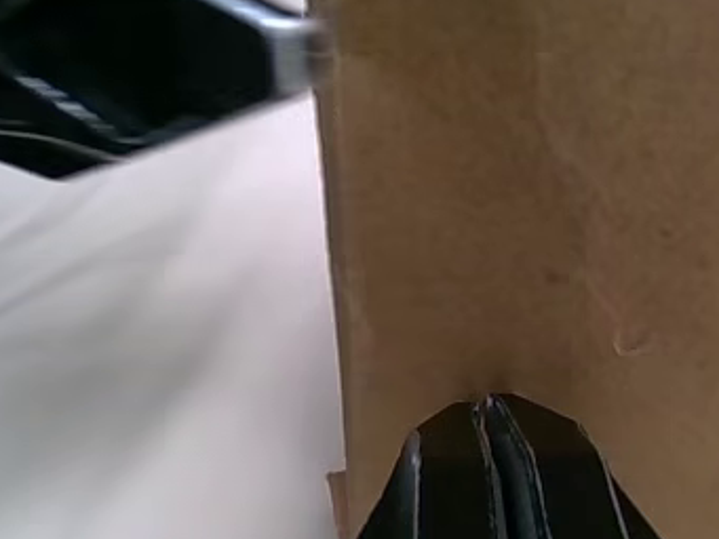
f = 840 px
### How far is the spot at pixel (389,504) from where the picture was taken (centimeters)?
7.1 centimeters

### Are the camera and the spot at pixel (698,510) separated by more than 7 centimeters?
yes

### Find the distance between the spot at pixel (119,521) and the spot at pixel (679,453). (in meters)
0.140 meters

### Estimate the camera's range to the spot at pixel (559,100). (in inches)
3.0 inches

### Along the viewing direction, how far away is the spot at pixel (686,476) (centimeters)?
8.9 centimeters

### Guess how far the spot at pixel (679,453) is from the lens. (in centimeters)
8.8 centimeters

